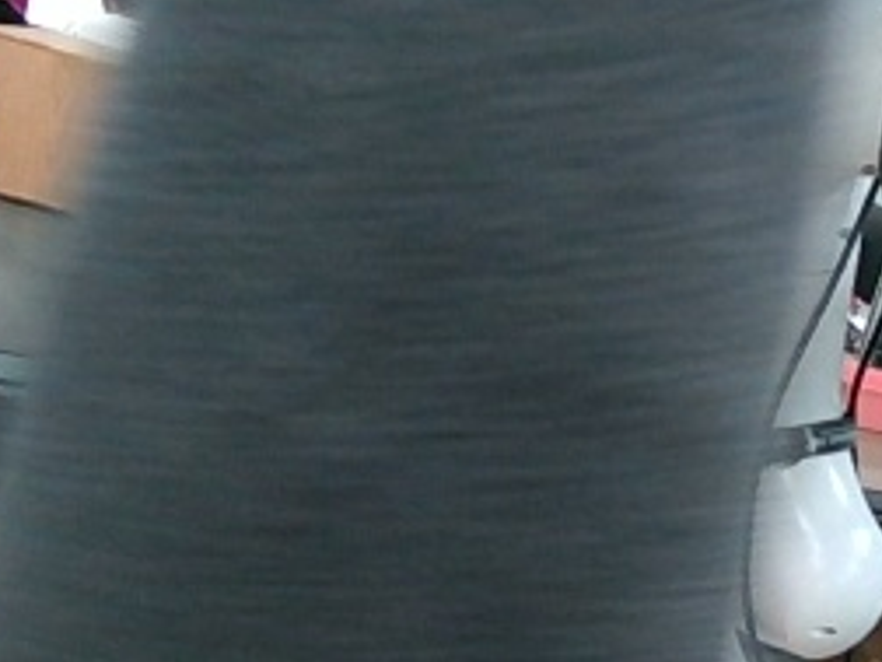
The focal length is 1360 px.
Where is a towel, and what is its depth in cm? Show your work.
Position in the image: (411, 278)
Opposite edges: (50, 317), (762, 455)
Size in pixels = sqrt((762 - 50)^2 + (455 - 317)^2) = 725 px
True size: about 8.0 cm
Depth = focal length * true size / size in pixels = 1360 * 8.0 / 725 = 15.0 cm
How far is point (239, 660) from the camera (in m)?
0.15
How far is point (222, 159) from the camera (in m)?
0.15
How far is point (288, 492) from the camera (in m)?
0.15
